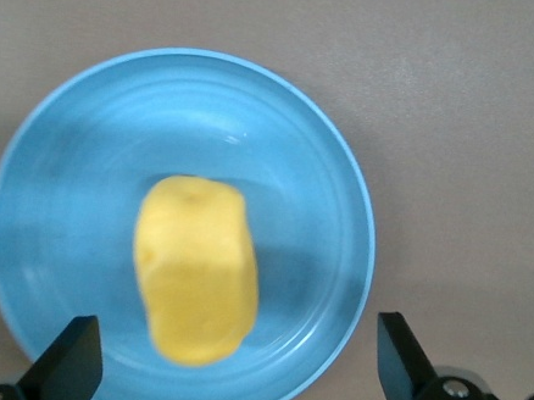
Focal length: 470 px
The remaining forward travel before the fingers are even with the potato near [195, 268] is five centimetres.
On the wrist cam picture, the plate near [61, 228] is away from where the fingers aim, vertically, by one centimetre up.
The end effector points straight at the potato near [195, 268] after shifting two centimetres to the left and zero centimetres up.
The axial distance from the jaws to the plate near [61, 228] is ten centimetres.
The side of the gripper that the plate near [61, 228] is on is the left.
